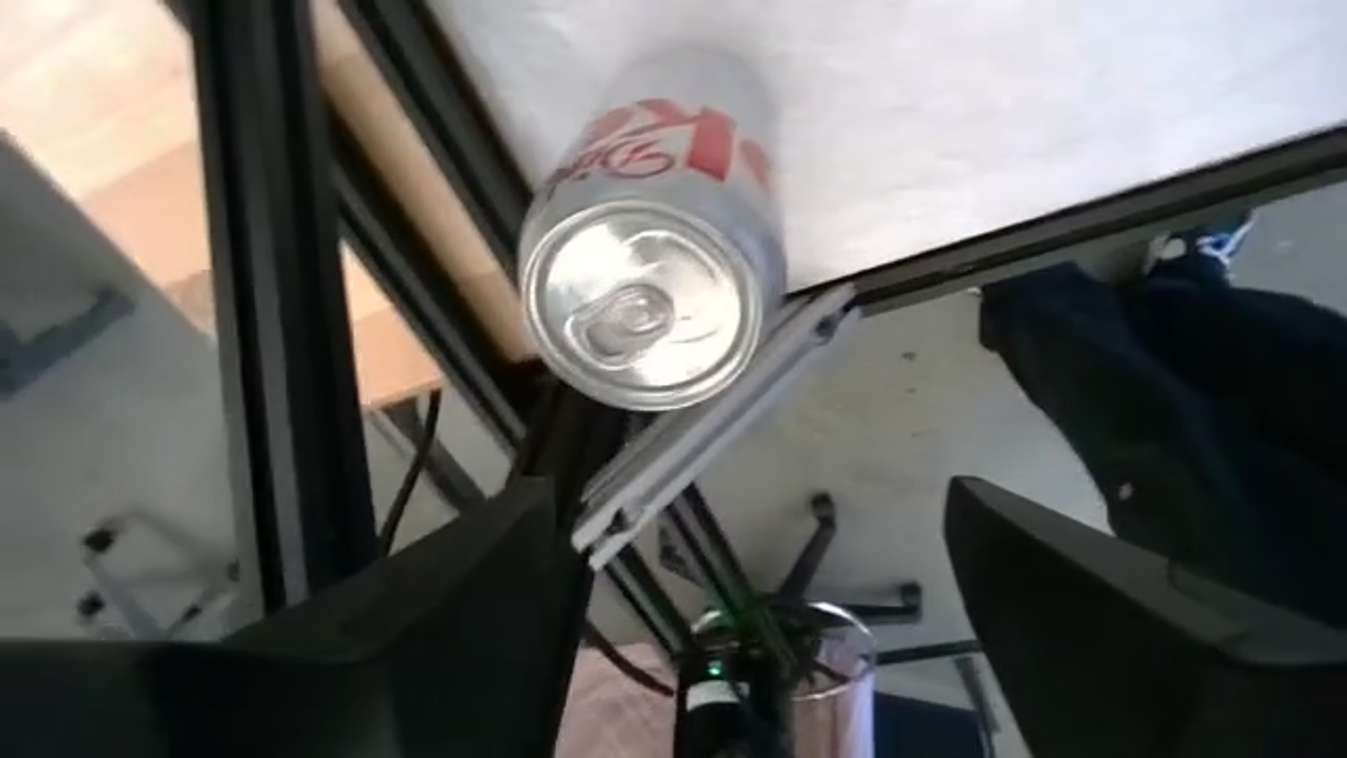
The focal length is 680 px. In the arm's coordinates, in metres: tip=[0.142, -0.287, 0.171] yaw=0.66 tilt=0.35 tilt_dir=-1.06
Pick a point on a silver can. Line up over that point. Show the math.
Silver can: at (653, 260)
Going straight down, the gripper lands at: (738, 291)
Gap right in the image ≈ -0.020 m
Gap up in the image ≈ 0.007 m
Image right, in the arm's axes = (cos(yaw), sin(yaw)) = (cos(0.66), sin(0.66)) = (0.790, 0.613)
Image up, in the arm's axes = (-sin(yaw), cos(yaw)) = (-0.613, 0.790)
Move = gap right * image right + gap up * image up = -0.020 * (0.790, 0.613) + 0.007 * (-0.613, 0.790) = (-0.020, -0.007) m
Target = tip + move = (0.142, -0.287) + (-0.020, -0.007) = (0.122, -0.294) m
Length of the move = sqrt((-0.020)^2 + (-0.007)^2) = 0.021 m
Lined up before moving (within 0.02 m)? 0.021 >= 0.02, so no
